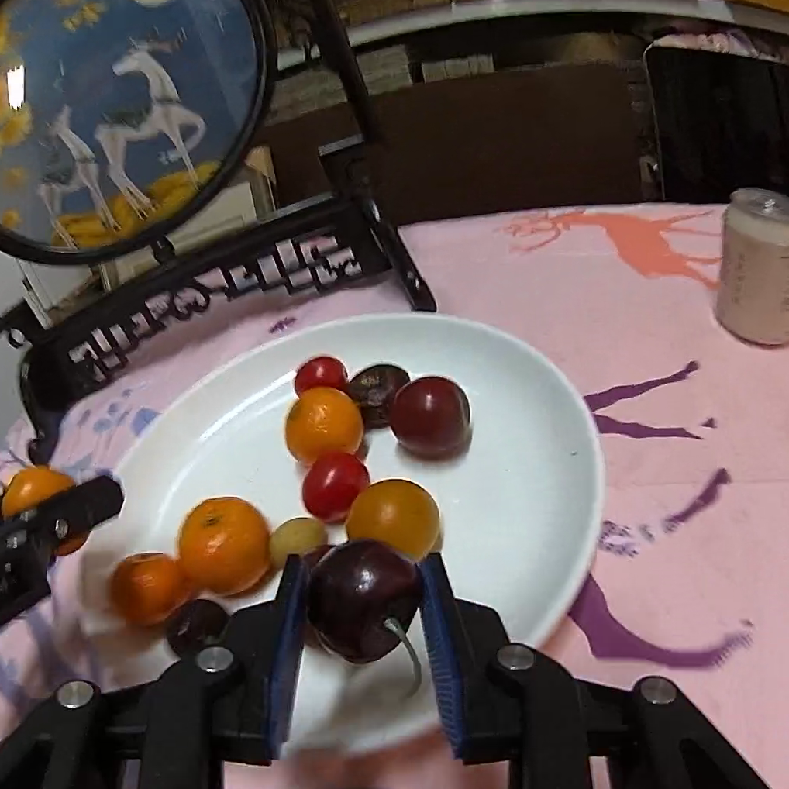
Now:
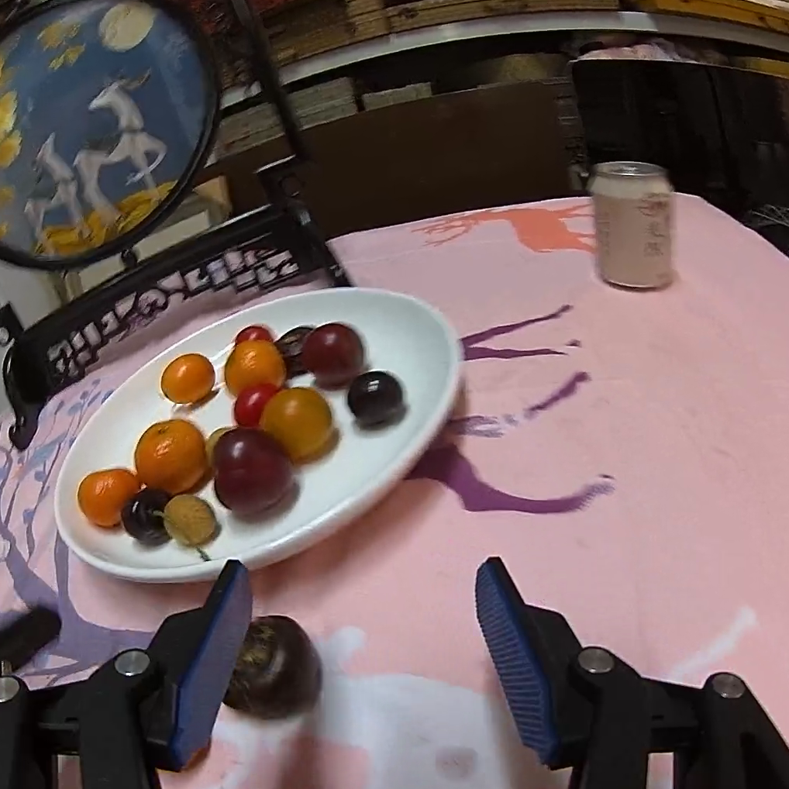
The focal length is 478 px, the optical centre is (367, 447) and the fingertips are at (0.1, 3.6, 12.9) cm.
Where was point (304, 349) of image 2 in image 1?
[389, 402]
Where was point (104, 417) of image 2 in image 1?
[137, 462]
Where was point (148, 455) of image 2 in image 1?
[197, 549]
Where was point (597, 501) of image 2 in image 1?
[736, 656]
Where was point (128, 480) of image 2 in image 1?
[169, 569]
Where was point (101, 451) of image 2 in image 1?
[132, 510]
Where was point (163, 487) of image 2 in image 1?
[216, 590]
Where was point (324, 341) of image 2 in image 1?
[421, 403]
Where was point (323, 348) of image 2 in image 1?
[420, 412]
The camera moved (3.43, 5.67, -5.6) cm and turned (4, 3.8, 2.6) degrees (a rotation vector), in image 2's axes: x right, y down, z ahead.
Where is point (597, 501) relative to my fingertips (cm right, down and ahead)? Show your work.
In image 1: (736, 656)
Lens distortion: too large to triangulate
Depth by eye ≈ 18.4 cm
Right of the camera ≈ 9.7 cm
Down from the camera ≈ 2.3 cm
Offset = (right, down, depth) - fingertips = (9.7, 2.3, 18.4) - (0.1, 3.6, 12.9) = (9.6, -1.3, 5.5) cm
Is that point where the fingertips would close? no
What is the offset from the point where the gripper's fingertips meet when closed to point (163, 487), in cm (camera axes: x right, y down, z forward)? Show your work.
In image 1: (216, 590)
Lens distortion: small
With the camera's turn undone = (216, 590) rotated by (-4, -3.8, -2.6) degrees = (184, 639)
Disparity in y = 639 - 487 = 152 px
Pixels from centre = 639 - 447 = 192 px
Depth = (focal length * move down - pixels from centre * move ahead) / disparity = (478 * 5.67 - 192 * (-5.6)) / 152 = (2710.26 - (-1075.2)) / 152 = 3785.46 / 152 = 24.9 cm
Right of the camera ≈ -11.3 cm
Down from the camera ≈ 2.2 cm
Offset = (right, down, depth) - fingertips = (-11.3, 2.2, 24.9) - (0.1, 3.6, 12.9) = (-11.4, -1.4, 12.0) cm
Is that point where the fingertips would close? no
